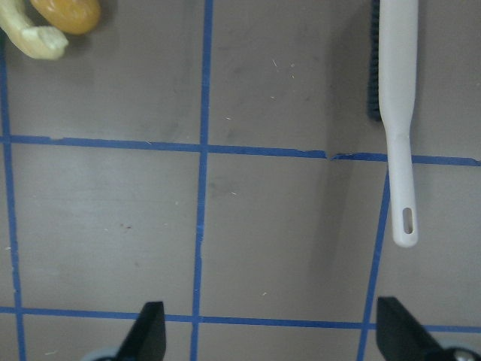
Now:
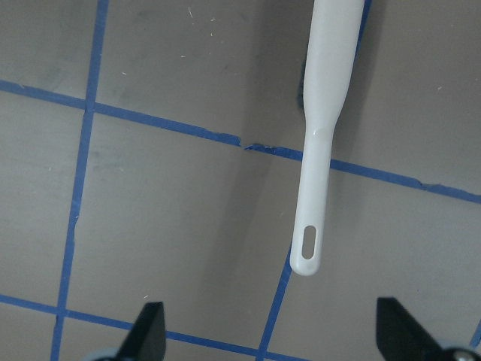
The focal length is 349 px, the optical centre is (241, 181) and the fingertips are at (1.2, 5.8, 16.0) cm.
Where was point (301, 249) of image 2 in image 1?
[402, 227]
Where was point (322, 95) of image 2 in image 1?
[395, 107]
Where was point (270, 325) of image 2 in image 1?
[370, 299]
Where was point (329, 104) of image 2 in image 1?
[403, 113]
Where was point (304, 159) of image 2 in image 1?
[390, 158]
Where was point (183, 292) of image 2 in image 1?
[293, 284]
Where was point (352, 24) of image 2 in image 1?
[412, 49]
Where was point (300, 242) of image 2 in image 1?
[401, 222]
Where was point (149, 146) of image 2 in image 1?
[253, 171]
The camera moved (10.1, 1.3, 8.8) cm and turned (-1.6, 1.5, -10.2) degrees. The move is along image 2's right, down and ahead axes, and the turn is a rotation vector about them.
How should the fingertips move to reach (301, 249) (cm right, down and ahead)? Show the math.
In image 1: (402, 227)
Lens distortion: small
Corrected for the turn = (402, 227) rotated by (1.6, -1.5, 10.2) degrees = (381, 243)
Parallax in x = 381 − 301 = 80 px
Pixels from centre = 381 − 241 = 140 px
Depth = (focal length × move right − pixels from centre × move ahead) / parallax = (349 × 10.1 − 140 × 8.8) / 80 = (3524.9 − 1232) / 80 = 2292.9 / 80 = 28.7 cm
Right of the camera = (x − centre x) × depth / focal length = (301 − 241) × 28.7 / 349 = 4.9 cm
Down from the camera = (y − centre y) × depth / focal length = (249 − 181) × 28.7 / 349 = 5.6 cm
From the fingertips = (right, down, depth) − fingertips = (4.9, 5.6, 28.7) − (1.2, 5.8, 16.0) = (3.7, -0.2, 12.7) cm
Is that point where the fingertips would close? no
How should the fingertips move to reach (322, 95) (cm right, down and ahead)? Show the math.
In image 1: (395, 107)
Lens distortion: small
Corrected for the turn = (395, 107) rotated by (1.6, -1.5, 10.2) degrees = (396, 125)
Parallax in x = 396 − 322 = 74 px
Pixels from centre = 396 − 241 = 155 px
Depth = (focal length × move right − pixels from centre × move ahead) / parallax = (349 × 10.1 − 155 × 8.8) / 74 = (3524.9 − 1364) / 74 = 2160.9 / 74 = 29.2 cm
Right of the camera = (x − centre x) × depth / focal length = (322 − 241) × 29.2 / 349 = 6.8 cm
Down from the camera = (y − centre y) × depth / focal length = (95 − 181) × 29.2 / 349 = -7.2 cm
From the fingertips = (right, down, depth) − fingertips = (6.8, -7.2, 29.2) − (1.2, 5.8, 16.0) = (5.6, -13.0, 13.2) cm
Is that point where the fingertips would close? no
